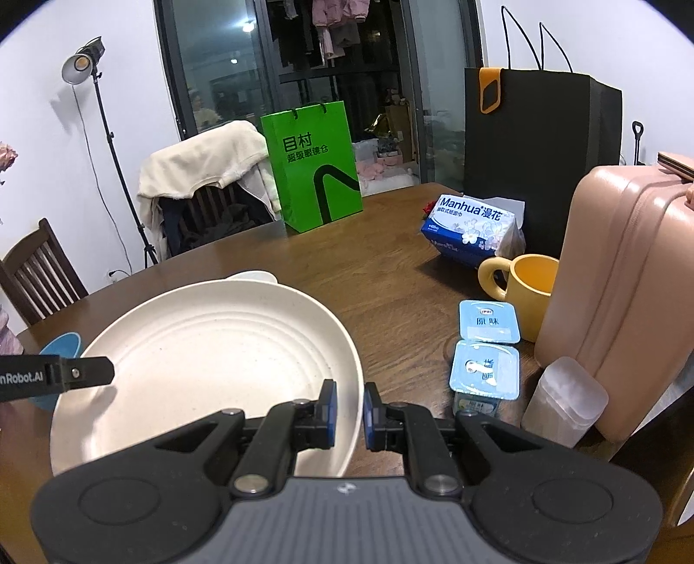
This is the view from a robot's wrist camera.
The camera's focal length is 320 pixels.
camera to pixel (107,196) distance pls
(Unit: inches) The depth is 52.9 inches.
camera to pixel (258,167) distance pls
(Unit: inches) The depth is 51.8 inches.
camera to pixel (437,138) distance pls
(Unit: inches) The depth is 92.0 inches.
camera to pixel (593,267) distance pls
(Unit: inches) The depth is 7.7 inches.
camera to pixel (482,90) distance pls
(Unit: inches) The depth is 15.7 inches.
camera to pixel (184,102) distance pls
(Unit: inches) The depth is 58.0 inches.
